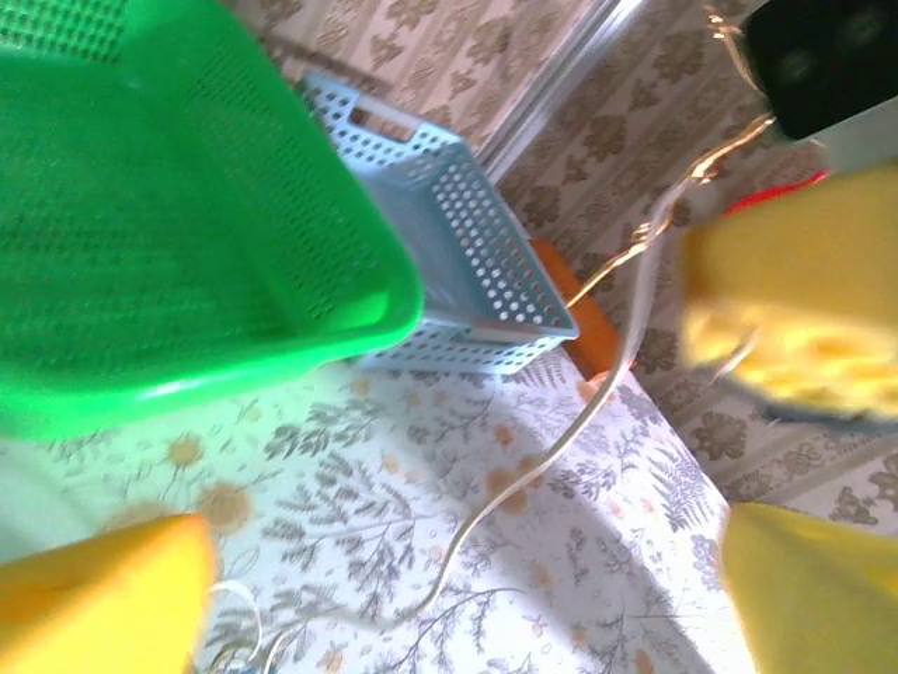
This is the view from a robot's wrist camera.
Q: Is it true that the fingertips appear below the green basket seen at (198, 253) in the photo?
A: Yes
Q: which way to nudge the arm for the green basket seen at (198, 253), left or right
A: Left
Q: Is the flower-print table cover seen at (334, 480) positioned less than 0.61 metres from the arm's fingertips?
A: Yes
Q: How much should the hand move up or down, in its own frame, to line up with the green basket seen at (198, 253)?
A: Down by 0.043 metres
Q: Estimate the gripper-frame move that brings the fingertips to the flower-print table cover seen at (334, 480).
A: Left by 0.078 metres, down by 0.161 metres, forward by 0.202 metres
